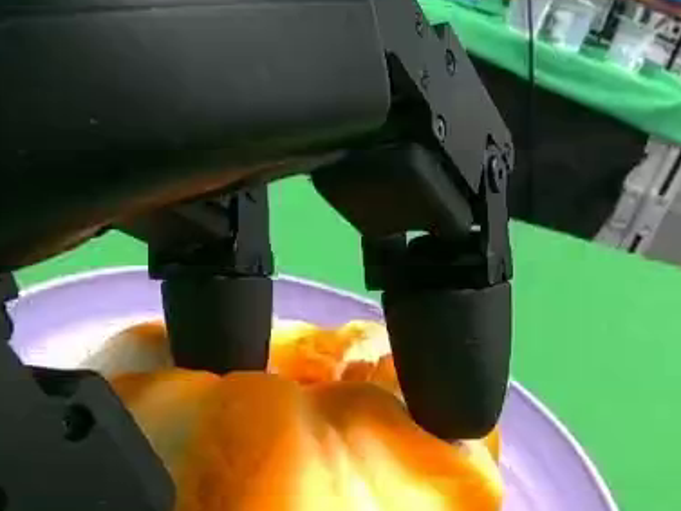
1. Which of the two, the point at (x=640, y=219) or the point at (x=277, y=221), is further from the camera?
The point at (x=640, y=219).
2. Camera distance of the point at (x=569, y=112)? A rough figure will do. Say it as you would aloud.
Eight hundred ninety-six millimetres.
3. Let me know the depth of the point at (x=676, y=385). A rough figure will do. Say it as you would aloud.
Three hundred thirty-nine millimetres.
